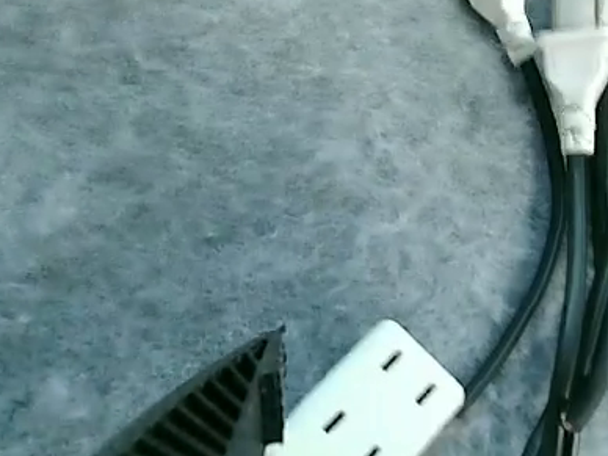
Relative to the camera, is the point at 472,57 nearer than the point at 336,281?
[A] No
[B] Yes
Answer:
A
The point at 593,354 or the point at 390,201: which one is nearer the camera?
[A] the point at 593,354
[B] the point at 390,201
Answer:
A
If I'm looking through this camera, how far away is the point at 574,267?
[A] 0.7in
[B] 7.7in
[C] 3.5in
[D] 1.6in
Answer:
B
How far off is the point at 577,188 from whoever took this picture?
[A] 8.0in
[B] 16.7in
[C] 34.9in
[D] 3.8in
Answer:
A
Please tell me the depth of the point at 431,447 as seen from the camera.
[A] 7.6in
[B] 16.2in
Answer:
A
